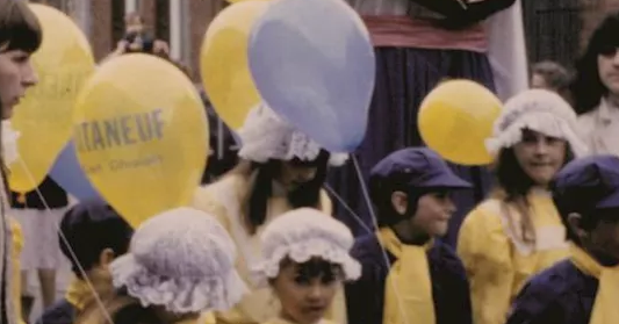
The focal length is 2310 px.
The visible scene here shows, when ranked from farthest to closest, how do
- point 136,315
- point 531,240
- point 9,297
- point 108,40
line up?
point 108,40, point 531,240, point 136,315, point 9,297

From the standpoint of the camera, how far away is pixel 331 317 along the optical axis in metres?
6.68

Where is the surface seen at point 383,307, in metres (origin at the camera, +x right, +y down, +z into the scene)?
(0.22, 0.43, 6.80)

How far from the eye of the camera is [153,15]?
27162 millimetres

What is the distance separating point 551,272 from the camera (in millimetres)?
6203

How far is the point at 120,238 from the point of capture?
22.2ft

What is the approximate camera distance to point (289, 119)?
21.6ft

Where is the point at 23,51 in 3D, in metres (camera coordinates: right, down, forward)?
(-0.58, -0.22, 4.68)

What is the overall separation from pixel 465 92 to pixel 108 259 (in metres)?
1.27

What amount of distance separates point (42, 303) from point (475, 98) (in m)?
5.31

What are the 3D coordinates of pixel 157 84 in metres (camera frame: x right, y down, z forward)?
(-0.43, -0.22, 6.53)

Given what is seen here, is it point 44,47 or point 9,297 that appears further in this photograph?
point 44,47

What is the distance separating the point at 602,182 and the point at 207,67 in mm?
1571

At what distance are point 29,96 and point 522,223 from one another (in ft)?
5.45

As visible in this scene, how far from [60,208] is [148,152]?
4.26 metres

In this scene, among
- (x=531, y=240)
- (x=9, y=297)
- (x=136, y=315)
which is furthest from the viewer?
(x=531, y=240)

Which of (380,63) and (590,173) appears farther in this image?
(380,63)

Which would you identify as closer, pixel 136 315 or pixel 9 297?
pixel 9 297

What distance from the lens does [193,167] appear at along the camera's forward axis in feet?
21.6

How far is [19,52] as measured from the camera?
15.3 feet

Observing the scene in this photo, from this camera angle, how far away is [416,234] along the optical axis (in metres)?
6.86

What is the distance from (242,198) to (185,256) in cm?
124

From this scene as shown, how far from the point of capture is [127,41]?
48.8ft
